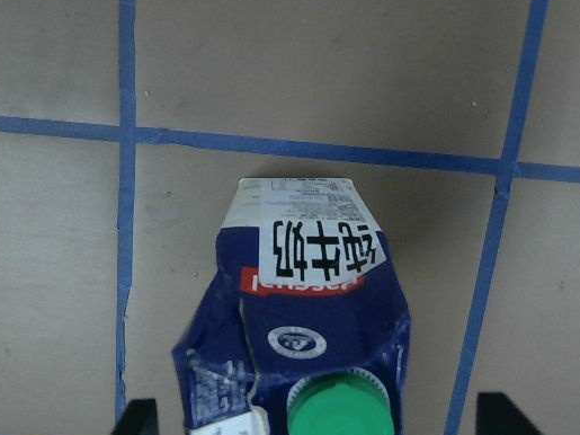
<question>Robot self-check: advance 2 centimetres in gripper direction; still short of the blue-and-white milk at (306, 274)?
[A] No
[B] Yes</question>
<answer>B</answer>
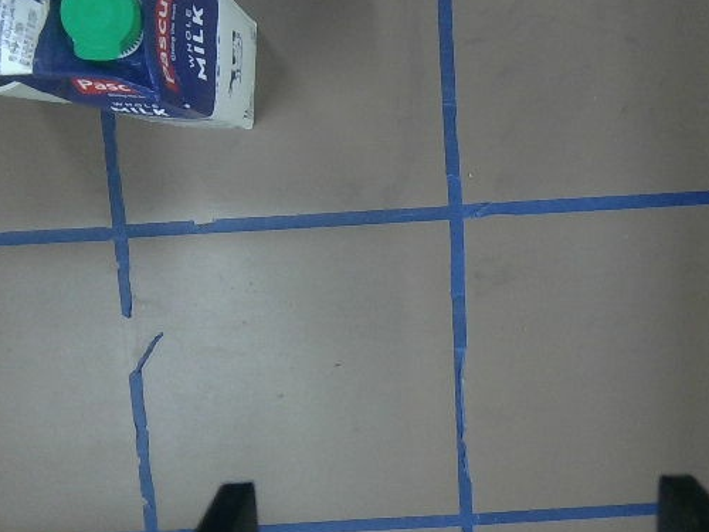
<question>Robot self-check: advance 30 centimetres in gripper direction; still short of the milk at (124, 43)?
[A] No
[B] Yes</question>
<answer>A</answer>
